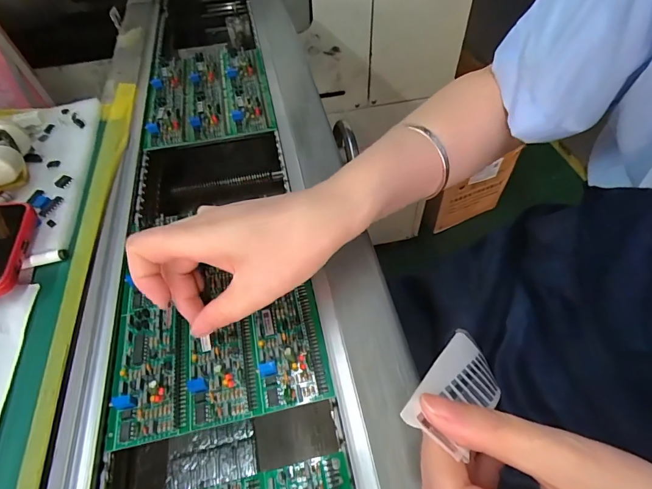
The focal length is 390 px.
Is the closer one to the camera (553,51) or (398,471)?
(398,471)

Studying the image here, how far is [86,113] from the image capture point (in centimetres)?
36.5

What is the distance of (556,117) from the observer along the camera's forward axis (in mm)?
258

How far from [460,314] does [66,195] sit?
364 millimetres

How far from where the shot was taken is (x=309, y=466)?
0.20 meters

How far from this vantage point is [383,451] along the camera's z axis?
19.3cm

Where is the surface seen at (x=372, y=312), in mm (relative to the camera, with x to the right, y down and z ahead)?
(29, 41, 237)

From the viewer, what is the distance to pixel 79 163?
0.32 m

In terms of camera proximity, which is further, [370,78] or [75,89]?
[370,78]

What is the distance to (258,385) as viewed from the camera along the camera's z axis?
228 millimetres

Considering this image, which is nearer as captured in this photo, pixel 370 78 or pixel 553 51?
pixel 553 51

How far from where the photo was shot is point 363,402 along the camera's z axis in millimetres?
209

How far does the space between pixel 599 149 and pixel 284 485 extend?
327 mm

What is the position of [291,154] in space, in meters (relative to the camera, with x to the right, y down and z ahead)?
(-0.031, -0.081, 0.352)

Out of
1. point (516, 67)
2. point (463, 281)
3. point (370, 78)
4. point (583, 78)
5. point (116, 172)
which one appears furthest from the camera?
point (370, 78)

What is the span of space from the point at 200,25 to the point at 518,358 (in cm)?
78.5

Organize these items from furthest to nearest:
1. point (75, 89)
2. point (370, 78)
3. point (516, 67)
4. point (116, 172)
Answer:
point (370, 78) → point (75, 89) → point (116, 172) → point (516, 67)

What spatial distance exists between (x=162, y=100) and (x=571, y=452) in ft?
1.44

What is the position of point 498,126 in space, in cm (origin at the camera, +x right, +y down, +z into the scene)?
(13.0, -8.9, 29.3)

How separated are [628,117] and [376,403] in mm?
223

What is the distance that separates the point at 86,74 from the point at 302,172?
0.48 m

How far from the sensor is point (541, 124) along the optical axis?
0.26 metres

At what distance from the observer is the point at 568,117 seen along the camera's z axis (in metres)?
0.26
